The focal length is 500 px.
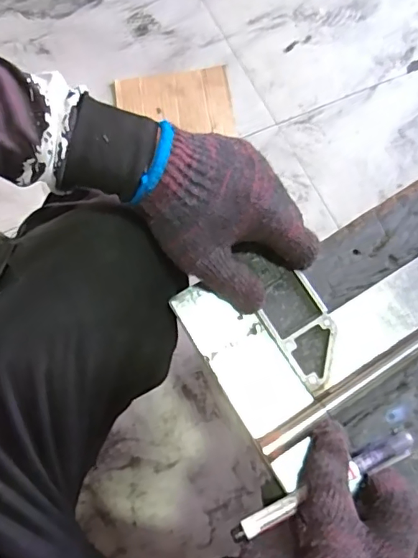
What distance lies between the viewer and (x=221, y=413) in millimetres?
756

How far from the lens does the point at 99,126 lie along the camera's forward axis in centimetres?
32.5

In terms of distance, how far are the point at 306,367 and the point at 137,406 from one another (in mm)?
447

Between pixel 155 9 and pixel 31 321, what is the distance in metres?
0.82

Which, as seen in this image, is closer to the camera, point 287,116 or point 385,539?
point 385,539

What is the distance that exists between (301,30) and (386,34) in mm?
166

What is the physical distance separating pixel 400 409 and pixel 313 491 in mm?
99

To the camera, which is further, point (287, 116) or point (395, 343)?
point (287, 116)

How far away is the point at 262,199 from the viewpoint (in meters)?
0.34

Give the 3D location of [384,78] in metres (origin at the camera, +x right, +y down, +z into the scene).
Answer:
(0.332, -0.378, 0.921)

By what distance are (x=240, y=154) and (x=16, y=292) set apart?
0.643ft

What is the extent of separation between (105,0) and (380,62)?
22.09 inches

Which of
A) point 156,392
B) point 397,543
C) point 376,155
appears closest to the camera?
point 397,543

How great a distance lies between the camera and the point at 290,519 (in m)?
0.33

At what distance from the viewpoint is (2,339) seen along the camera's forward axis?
370 mm

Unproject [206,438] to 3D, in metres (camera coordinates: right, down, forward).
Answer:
(-0.004, 0.231, 0.744)

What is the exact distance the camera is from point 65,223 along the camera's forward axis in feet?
1.28

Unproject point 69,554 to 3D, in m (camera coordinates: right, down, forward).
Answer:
(-0.108, 0.212, 0.398)

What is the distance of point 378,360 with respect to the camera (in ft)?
1.21

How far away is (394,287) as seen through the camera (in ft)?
1.24

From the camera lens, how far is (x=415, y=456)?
1.184 feet

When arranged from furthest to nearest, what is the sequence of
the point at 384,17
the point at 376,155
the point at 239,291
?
the point at 384,17 → the point at 376,155 → the point at 239,291

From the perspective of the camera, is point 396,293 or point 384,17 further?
point 384,17
